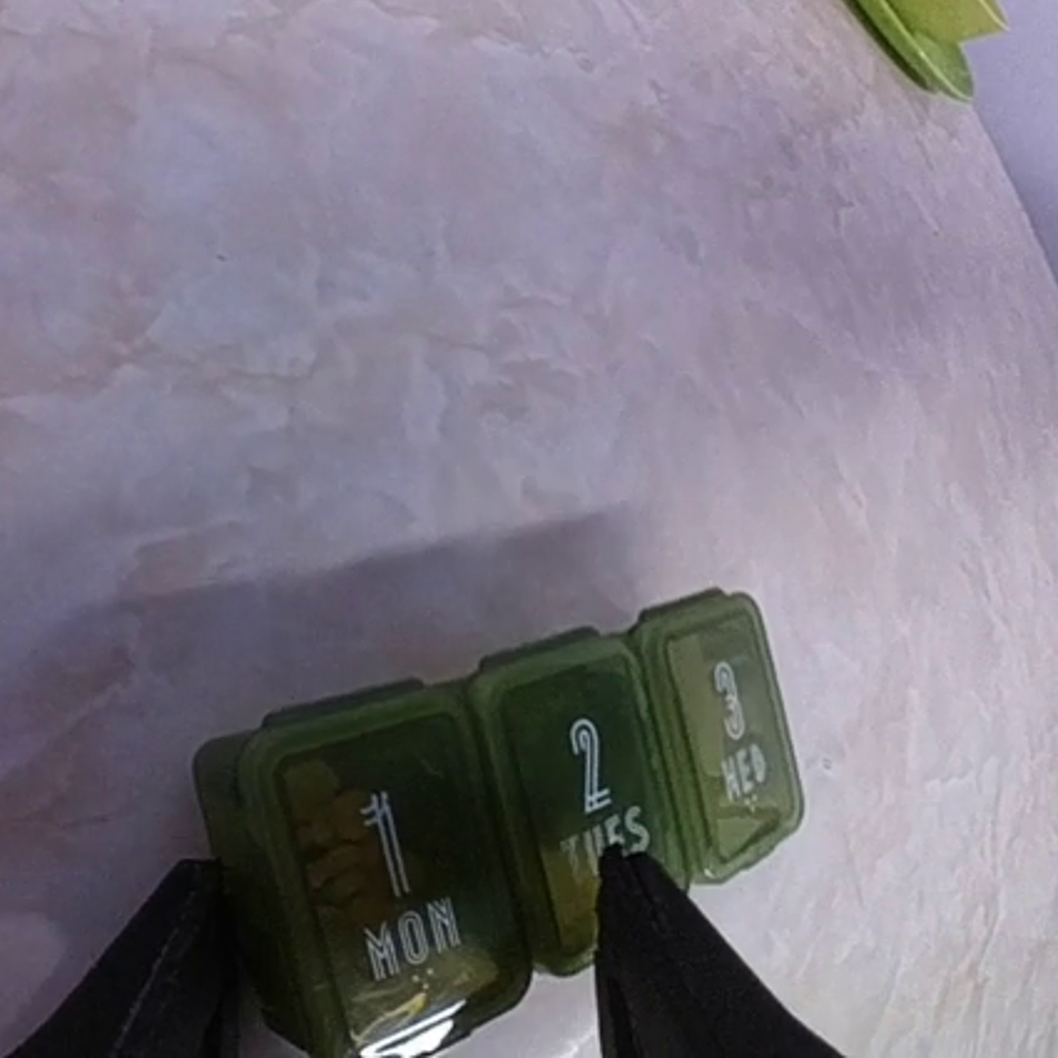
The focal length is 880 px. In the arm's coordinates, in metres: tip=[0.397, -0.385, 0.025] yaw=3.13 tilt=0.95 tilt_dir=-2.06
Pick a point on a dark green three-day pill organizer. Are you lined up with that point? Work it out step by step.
Dark green three-day pill organizer: pixel (514, 820)
Going straight down, the gripper lands at: (414, 897)
Offset right in the picture: about 0.009 m
Offset up in the picture: about 0.009 m
Picture right, in the arm's axes = (cos(yaw), sin(yaw)) = (cos(3.13), sin(3.13)) = (-1.000, 0.012)
Picture up, in the arm's axes = (-sin(yaw), cos(yaw)) = (-0.012, -1.000)
Move = offset right * picture right + offset up * picture up = 0.009 * (-1.000, 0.012) + 0.009 * (-0.012, -1.000) = (-0.009, -0.009) m
New position = tip + move = (0.397, -0.385) + (-0.009, -0.009) = (0.388, -0.394) m
Distance to move = sqrt((-0.009)^2 + (-0.009)^2) = 0.013 m
Lined up (within 0.02 m)? 0.013 < 0.02, so yes
